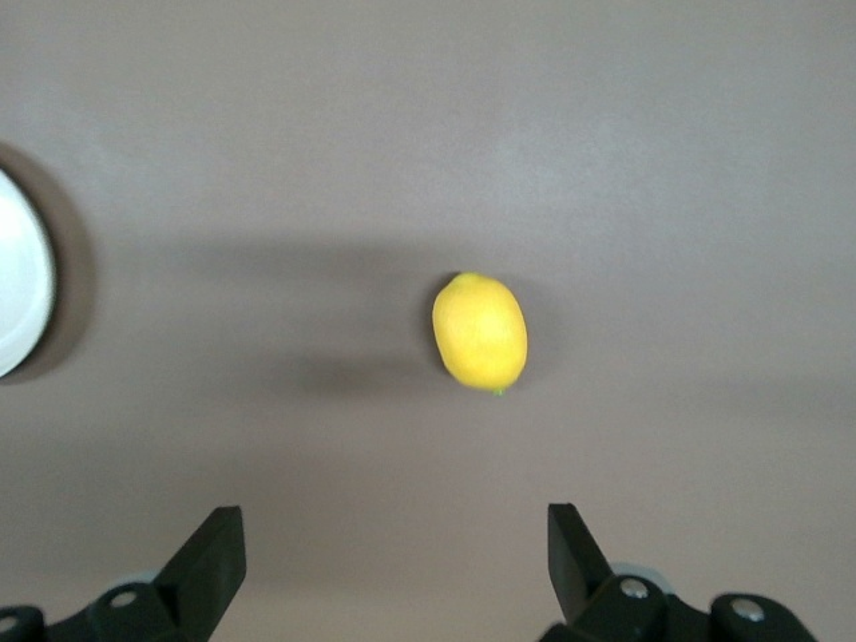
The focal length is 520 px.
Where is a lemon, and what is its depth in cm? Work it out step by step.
Pixel: (479, 327)
Opposite edges: (479, 274), (479, 388)
Size in pixels = 388 − 274 = 114 px
True size ≈ 7.7 cm
Depth = focal length × true size / size in pixels = 520 × 7.7 / 114 = 35.1 cm
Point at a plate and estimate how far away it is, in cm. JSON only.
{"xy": [28, 273], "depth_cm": 38.5}
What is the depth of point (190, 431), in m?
0.411
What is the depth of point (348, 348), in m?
0.394
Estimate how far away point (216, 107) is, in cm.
36.8
